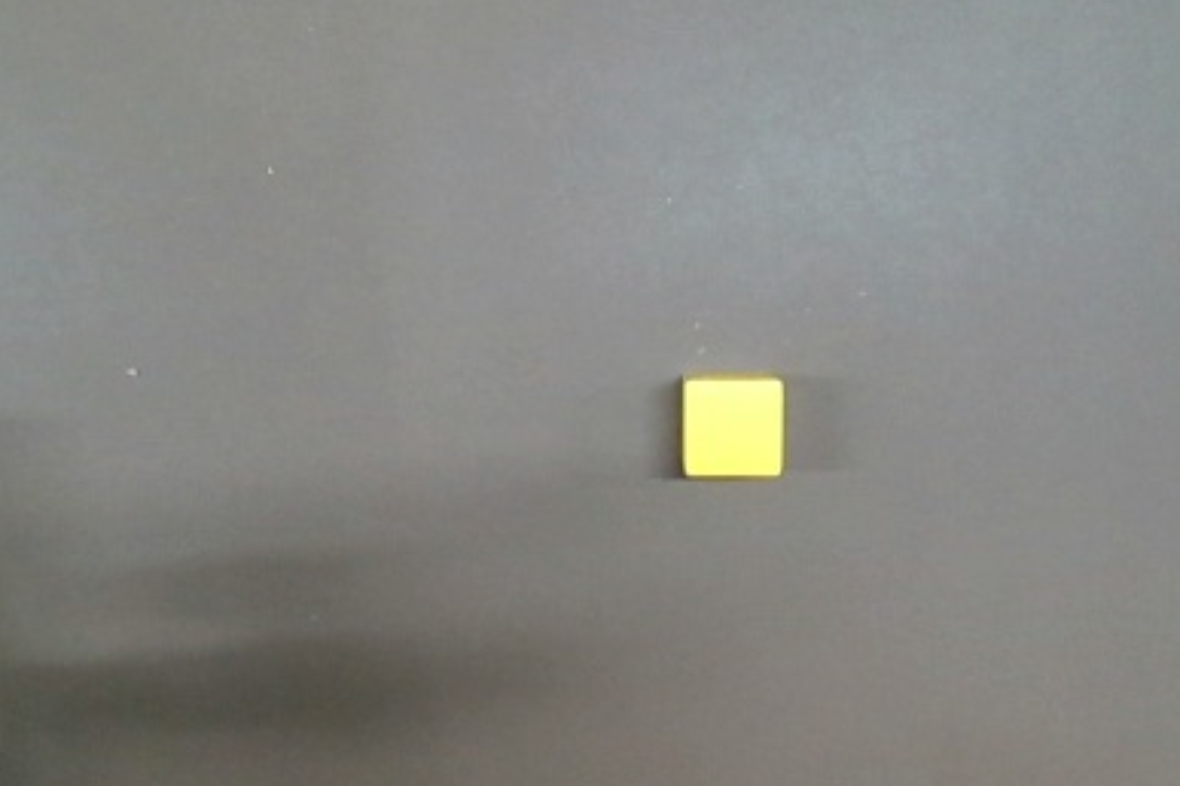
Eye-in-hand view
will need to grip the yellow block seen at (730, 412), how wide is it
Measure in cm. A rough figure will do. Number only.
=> 5
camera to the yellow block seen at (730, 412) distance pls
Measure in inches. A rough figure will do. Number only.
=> 24
